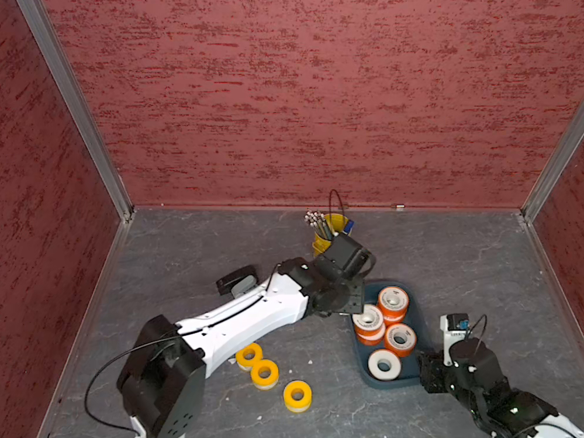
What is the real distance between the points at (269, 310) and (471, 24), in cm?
73.1
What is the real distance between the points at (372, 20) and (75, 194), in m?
0.782
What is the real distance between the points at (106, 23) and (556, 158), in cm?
110.7
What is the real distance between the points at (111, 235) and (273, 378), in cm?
65.8
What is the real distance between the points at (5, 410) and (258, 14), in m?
0.897
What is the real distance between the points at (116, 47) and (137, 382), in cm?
74.8
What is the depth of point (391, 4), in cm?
83.0
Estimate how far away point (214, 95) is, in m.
0.984
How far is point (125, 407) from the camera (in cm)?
52.3
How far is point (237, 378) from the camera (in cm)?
91.2
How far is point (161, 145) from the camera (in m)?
1.106
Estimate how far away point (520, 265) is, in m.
1.123
